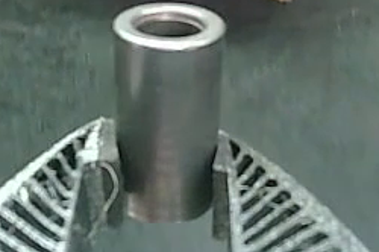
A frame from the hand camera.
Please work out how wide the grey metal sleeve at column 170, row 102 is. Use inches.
Around 0.7 in
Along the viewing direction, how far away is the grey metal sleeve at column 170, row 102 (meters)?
Around 0.117 m
